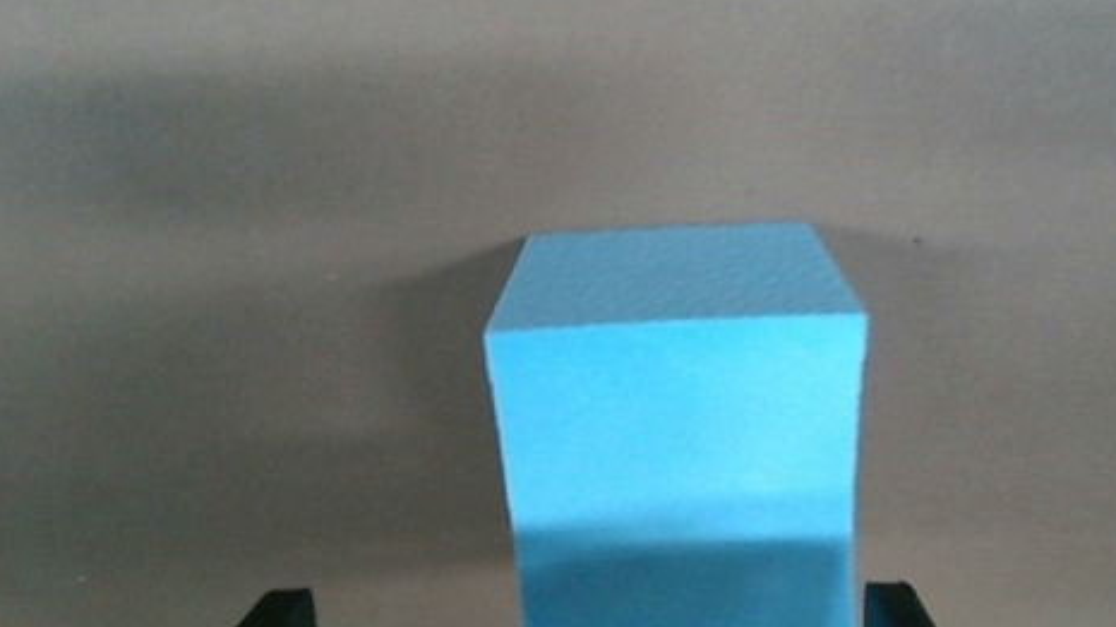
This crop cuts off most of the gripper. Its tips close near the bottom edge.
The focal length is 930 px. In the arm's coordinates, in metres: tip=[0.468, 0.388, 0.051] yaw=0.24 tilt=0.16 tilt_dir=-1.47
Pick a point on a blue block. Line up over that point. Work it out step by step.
Blue block: pixel (678, 368)
Where the gripper would land: (592, 604)
Gap right in the image ≈ 0.015 m
Gap up in the image ≈ 0.049 m
Image right, in the arm's axes = (cos(yaw), sin(yaw)) = (cos(0.24), sin(0.24)) = (0.971, 0.238)
Image up, in the arm's axes = (-sin(yaw), cos(yaw)) = (-0.238, 0.971)
Move = gap right × image right + gap up × image up = 0.015 × (0.971, 0.238) + 0.049 × (-0.238, 0.971) = (0.003, 0.051) m
Goal = tip + move = (0.468, 0.388) + (0.003, 0.051) = (0.471, 0.439) m
Length of the move = √(0.003² + 0.051²) = 0.051 m
Lined up already (within 0.02 m)? 0.051 ≥ 0.02, so no
